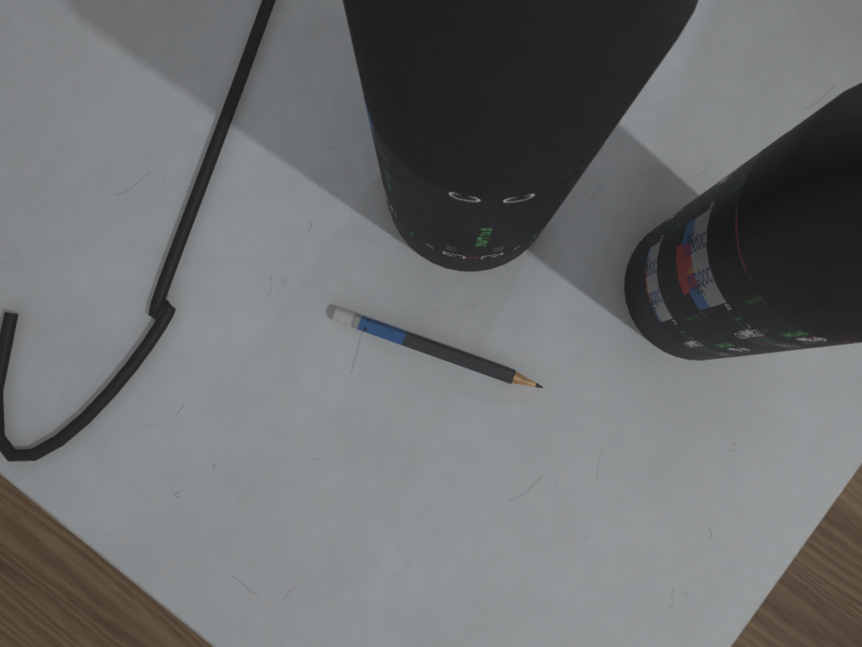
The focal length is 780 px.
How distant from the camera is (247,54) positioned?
0.412 m

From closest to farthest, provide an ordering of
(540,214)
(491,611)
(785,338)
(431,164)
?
1. (431,164)
2. (785,338)
3. (540,214)
4. (491,611)

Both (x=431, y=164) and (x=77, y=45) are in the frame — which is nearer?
(x=431, y=164)

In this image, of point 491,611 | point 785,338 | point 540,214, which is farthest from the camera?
point 491,611

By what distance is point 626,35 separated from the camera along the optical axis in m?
0.166

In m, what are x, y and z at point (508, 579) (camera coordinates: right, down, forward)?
(0.039, 0.129, 0.395)

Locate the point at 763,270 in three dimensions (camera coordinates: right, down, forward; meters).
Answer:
(0.105, -0.017, 0.246)

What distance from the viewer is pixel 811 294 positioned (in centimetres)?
22.9

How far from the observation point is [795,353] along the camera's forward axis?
40.5 cm

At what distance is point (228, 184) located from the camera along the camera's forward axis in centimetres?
41.3

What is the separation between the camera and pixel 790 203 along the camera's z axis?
8.72 inches

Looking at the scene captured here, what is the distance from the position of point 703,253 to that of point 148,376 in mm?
277

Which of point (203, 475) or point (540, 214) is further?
point (203, 475)

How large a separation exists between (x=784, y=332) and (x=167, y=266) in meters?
0.291

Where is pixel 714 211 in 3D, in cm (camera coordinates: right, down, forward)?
(10.3, -4.1, 28.4)

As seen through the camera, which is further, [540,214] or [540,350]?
[540,350]

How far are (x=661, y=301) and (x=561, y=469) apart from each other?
0.343 feet

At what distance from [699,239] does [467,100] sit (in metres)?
0.152

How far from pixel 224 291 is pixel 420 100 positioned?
0.247 metres

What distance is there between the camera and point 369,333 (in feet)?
1.318

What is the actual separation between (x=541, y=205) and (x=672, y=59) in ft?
0.626

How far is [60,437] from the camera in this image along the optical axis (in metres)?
0.394

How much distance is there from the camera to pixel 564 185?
26.6 centimetres
